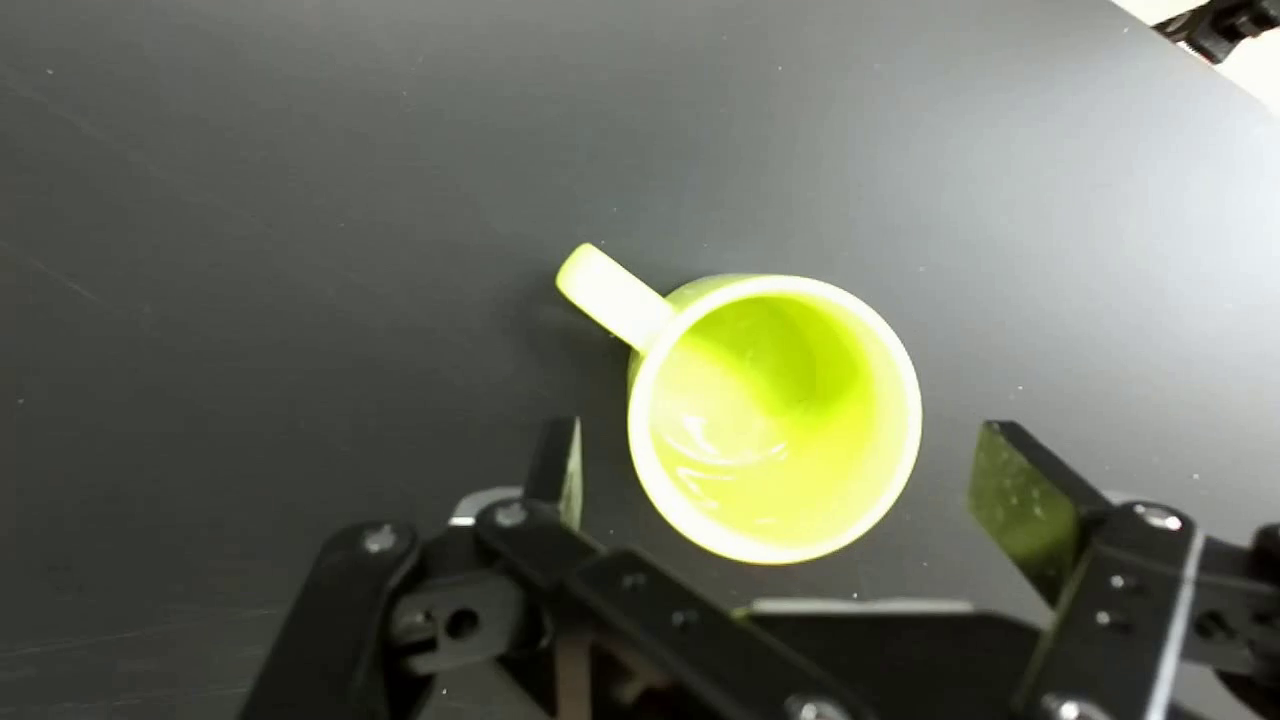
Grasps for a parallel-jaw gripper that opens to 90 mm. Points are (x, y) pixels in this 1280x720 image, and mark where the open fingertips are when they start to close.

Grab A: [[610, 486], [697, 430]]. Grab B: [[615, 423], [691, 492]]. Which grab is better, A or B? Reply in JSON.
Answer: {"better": "A", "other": "finger_hits_object"}

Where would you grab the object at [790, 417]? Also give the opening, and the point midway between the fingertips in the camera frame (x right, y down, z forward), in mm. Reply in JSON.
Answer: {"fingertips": [[605, 404], [840, 264]], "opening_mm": 90, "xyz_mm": [25, -9, 243]}

